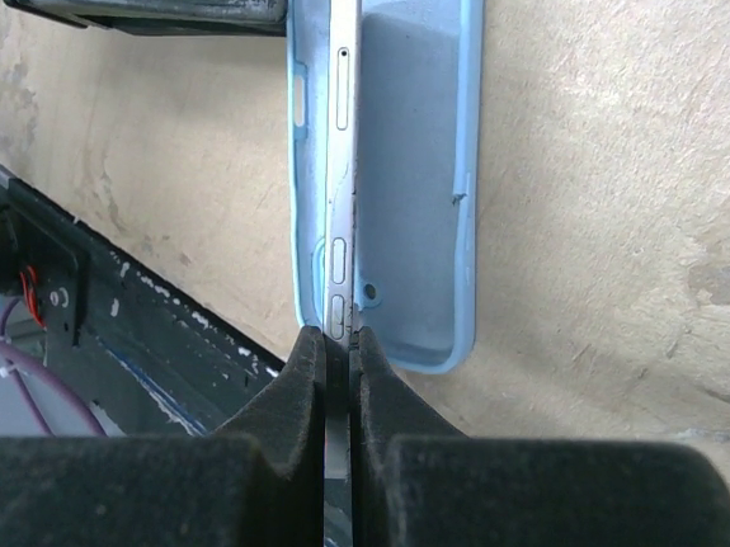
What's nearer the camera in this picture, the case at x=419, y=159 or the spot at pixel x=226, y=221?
case at x=419, y=159
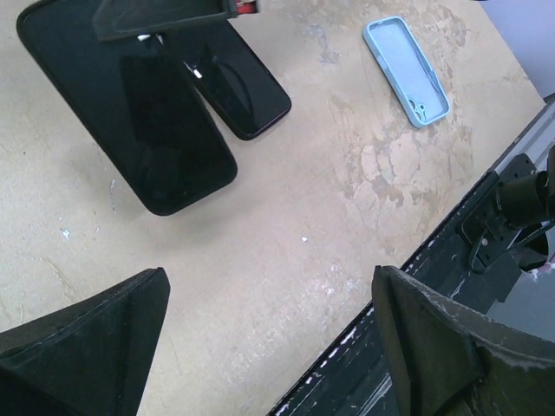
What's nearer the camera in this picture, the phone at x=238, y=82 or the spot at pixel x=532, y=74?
phone at x=238, y=82
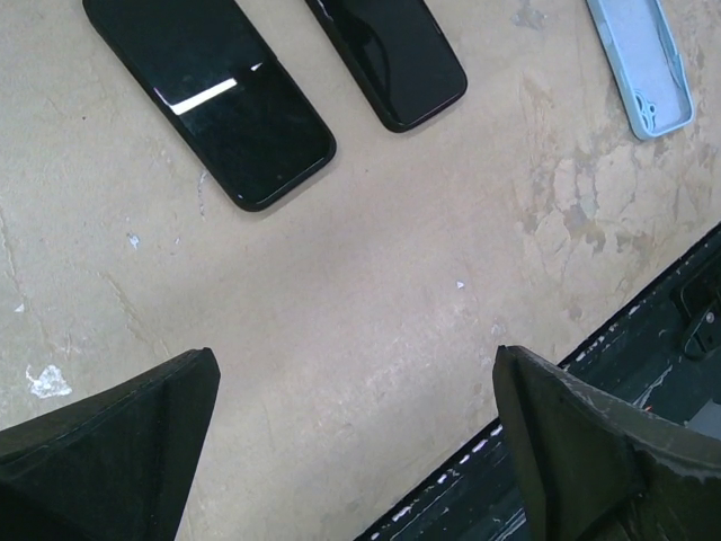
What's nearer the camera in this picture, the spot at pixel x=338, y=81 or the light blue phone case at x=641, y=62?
spot at pixel x=338, y=81
